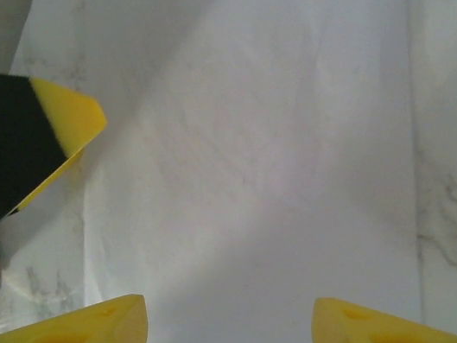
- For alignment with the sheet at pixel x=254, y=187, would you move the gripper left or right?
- My answer: right.
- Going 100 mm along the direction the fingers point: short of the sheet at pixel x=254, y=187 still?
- No
